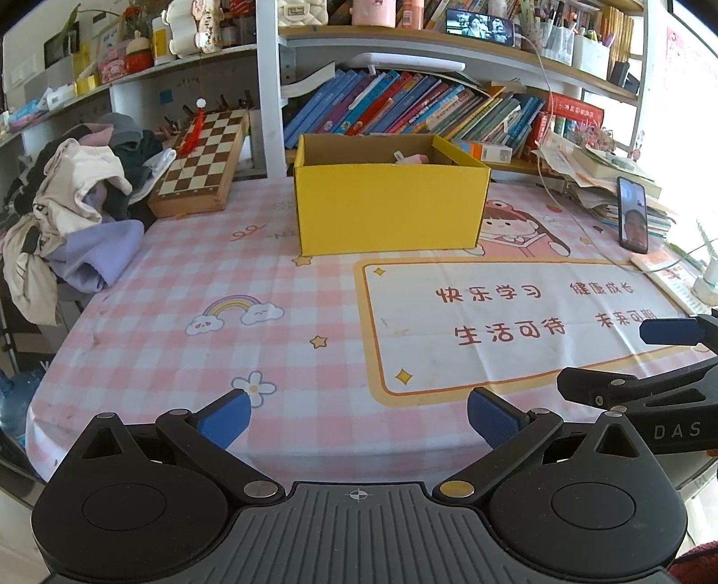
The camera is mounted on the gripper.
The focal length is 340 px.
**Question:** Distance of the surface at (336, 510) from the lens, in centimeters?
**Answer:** ~5.5 centimeters

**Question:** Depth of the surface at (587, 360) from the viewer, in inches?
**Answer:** ~11.2 inches

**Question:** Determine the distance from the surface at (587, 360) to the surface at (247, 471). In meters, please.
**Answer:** ~0.339 meters

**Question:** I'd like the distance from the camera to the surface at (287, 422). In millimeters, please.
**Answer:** ~239 millimeters

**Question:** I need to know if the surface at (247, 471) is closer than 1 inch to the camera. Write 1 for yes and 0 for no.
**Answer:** 0

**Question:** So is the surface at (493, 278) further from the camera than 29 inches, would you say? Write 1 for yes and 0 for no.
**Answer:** 0

